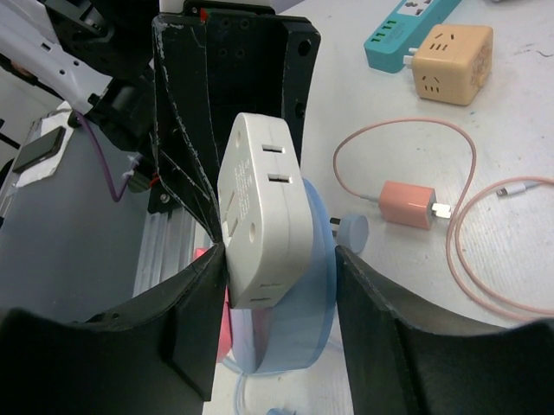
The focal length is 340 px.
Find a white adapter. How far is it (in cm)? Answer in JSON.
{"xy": [264, 207], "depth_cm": 10.2}
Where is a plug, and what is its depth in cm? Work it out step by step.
Position in the image: (451, 64)
Opposite edges: (446, 101), (449, 25)
Apparent span = √((449 − 446)² + (101 − 25)²) = 76 px
Actual span ≈ 7.2 cm
Depth = focal length × actual span / apparent span = 340 × 7.2 / 76 = 32.2 cm
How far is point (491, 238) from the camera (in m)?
0.286
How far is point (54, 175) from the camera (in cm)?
69.3
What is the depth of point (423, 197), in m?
0.285
